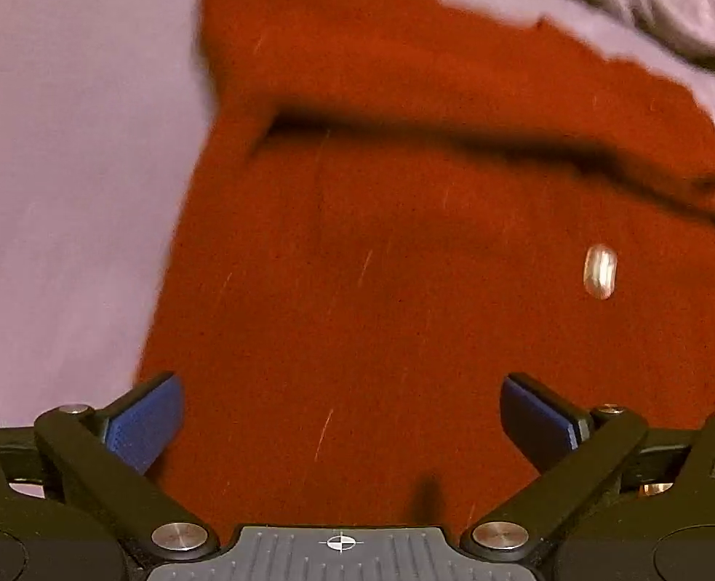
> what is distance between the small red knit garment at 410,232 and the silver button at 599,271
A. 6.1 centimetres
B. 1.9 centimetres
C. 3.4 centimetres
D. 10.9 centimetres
D. 10.9 centimetres
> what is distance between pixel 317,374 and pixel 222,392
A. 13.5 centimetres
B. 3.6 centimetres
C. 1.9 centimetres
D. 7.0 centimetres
B. 3.6 centimetres
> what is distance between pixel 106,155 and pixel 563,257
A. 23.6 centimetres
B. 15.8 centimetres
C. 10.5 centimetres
A. 23.6 centimetres
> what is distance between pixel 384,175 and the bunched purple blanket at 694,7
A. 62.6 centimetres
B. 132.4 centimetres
A. 62.6 centimetres
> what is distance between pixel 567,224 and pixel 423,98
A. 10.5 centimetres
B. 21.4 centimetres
A. 10.5 centimetres
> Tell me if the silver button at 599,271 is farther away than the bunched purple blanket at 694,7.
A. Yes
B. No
B. No
